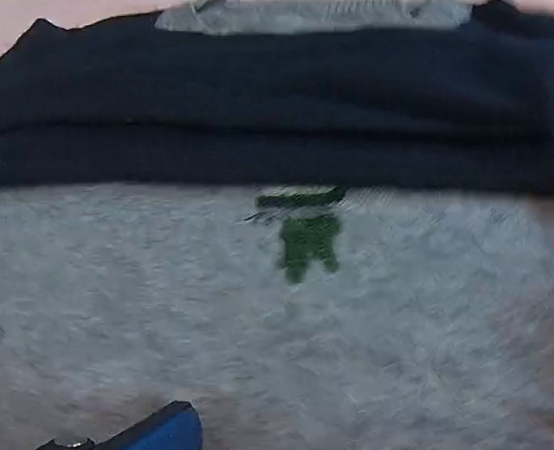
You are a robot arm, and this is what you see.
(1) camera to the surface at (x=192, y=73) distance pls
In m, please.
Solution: 0.297 meters
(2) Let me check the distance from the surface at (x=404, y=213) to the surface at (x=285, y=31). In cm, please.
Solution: 19.9 centimeters
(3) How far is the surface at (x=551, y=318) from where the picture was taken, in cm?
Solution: 15.2 centimeters
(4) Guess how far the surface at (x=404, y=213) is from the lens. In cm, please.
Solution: 20.1 centimeters
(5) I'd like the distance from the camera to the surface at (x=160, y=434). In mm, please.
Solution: 108 millimeters
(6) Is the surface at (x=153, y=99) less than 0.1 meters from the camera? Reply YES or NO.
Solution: NO
